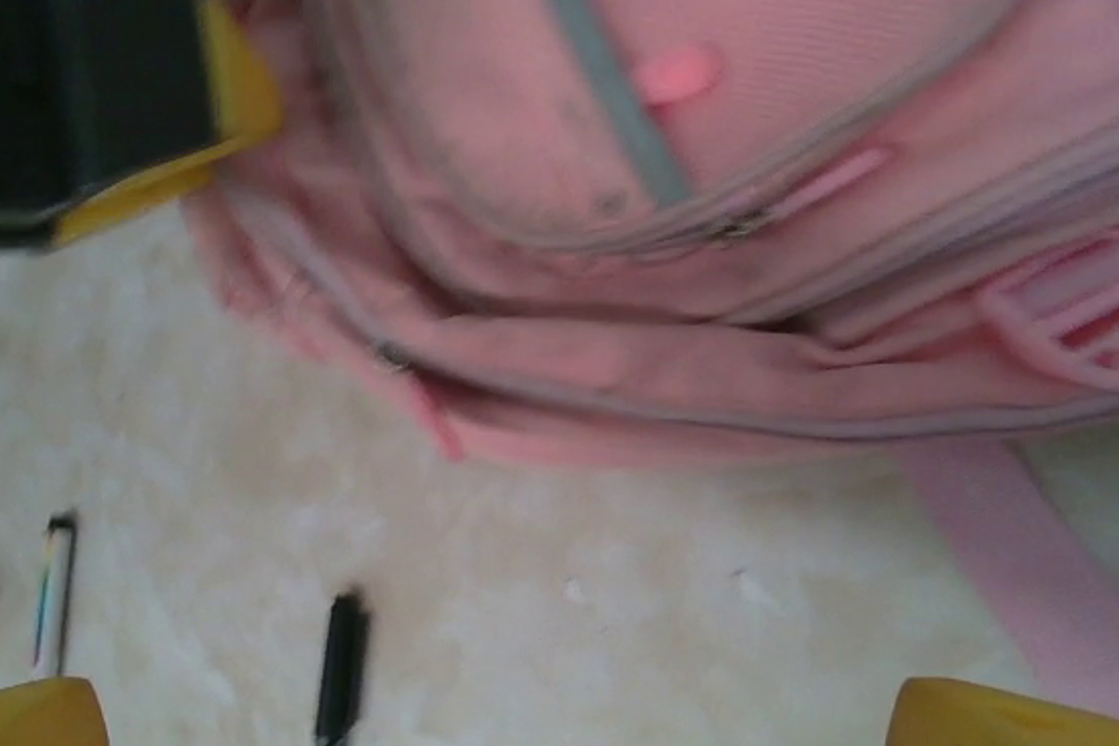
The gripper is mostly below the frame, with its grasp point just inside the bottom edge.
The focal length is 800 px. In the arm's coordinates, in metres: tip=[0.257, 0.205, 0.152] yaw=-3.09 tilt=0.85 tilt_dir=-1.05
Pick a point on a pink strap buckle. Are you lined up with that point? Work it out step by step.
Pink strap buckle: at (1069, 307)
Spot straight below the gripper: (738, 679)
Gap right in the image ≈ 0.084 m
Gap up in the image ≈ 0.078 m
Image right, in the arm's axes = (cos(yaw), sin(yaw)) = (cos(-3.09), sin(-3.09)) = (-0.999, -0.052)
Image up, in the arm's axes = (-sin(yaw), cos(yaw)) = (0.052, -0.999)
Move = gap right * image right + gap up * image up = 0.084 * (-0.999, -0.052) + 0.078 * (0.052, -0.999) = (-0.080, -0.082) m
Target = tip + move = (0.257, 0.205) + (-0.080, -0.082) = (0.177, 0.123) m
Distance to move = sqrt((-0.080)^2 + (-0.082)^2) = 0.115 m
Lined up (within 0.02 m)? 0.115 >= 0.02, so no
